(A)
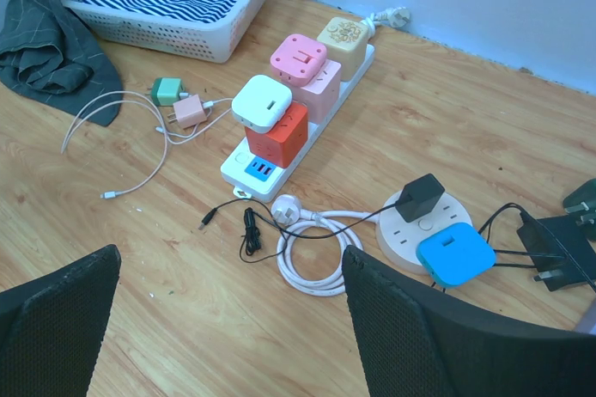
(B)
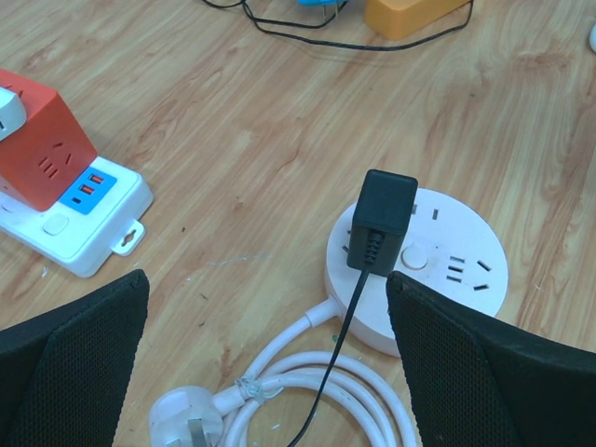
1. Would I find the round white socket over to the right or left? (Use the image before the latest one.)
right
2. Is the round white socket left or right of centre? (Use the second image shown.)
right
